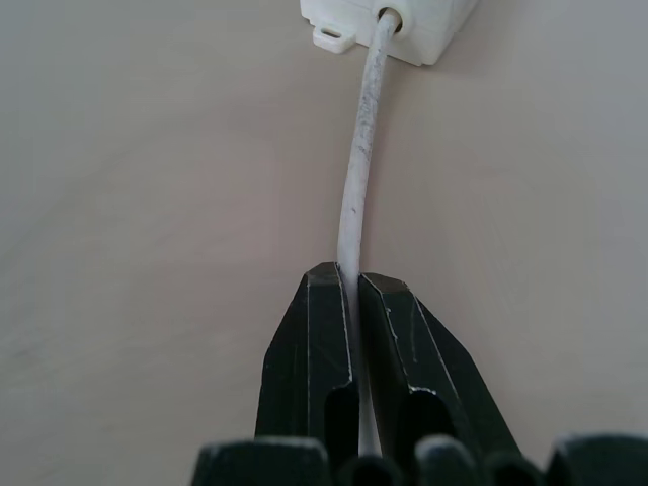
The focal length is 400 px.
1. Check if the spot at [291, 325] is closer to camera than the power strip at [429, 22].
yes
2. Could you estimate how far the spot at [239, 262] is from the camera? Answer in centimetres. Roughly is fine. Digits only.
13
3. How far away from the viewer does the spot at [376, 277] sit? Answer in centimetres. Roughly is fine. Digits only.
9
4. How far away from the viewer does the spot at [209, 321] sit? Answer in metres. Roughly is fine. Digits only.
0.12
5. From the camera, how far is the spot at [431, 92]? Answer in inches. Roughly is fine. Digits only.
6
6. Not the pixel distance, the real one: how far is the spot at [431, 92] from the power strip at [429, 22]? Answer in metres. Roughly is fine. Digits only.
0.04
